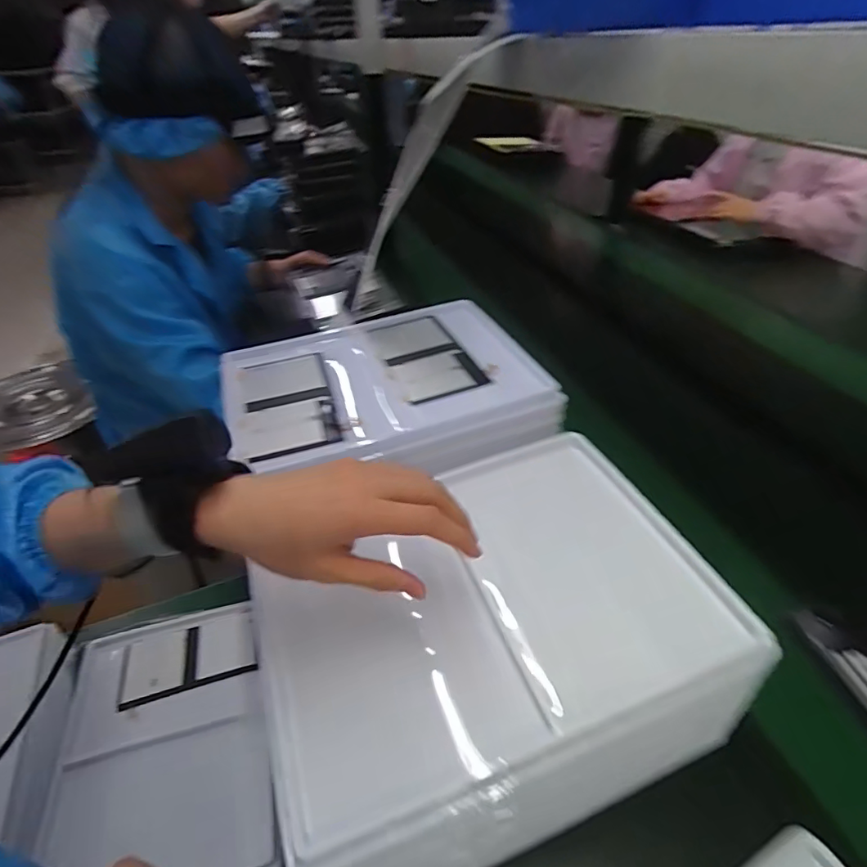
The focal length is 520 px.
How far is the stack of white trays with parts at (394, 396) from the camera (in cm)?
57.5
